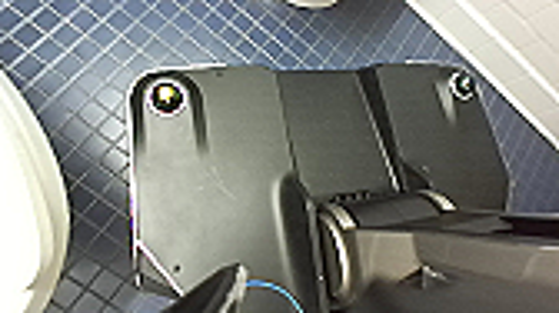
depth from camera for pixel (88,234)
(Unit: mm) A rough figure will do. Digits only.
593
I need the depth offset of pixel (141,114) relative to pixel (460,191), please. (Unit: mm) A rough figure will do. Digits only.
-101
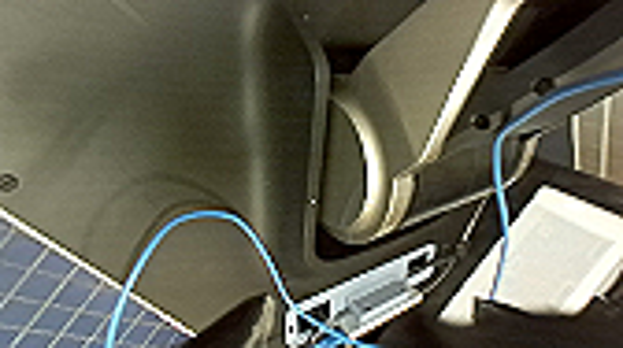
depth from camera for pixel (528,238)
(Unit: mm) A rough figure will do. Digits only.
840
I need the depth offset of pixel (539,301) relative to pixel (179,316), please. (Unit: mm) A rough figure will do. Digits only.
514
